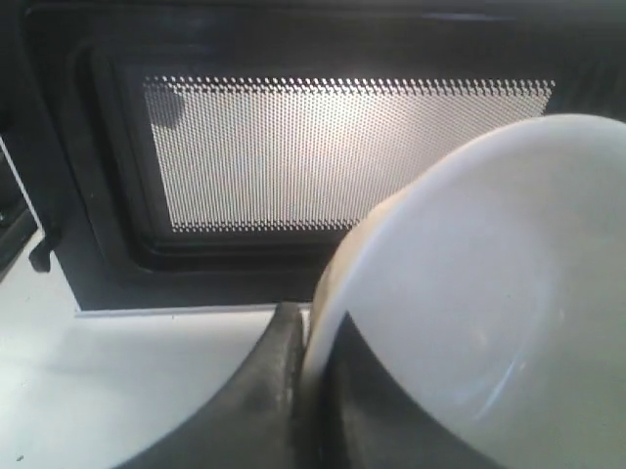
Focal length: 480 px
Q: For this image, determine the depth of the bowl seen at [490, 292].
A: 16 centimetres from the camera.
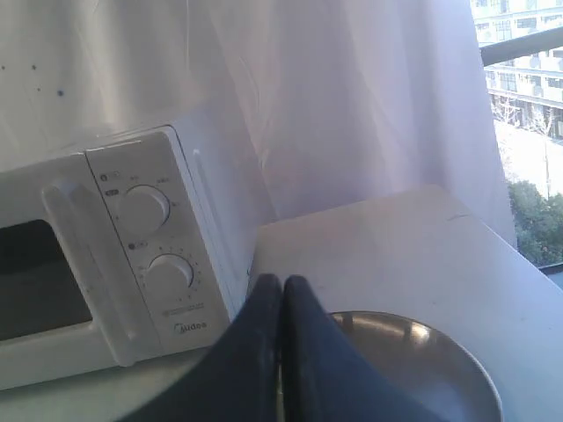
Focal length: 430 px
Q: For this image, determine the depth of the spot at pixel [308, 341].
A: 8 centimetres from the camera.
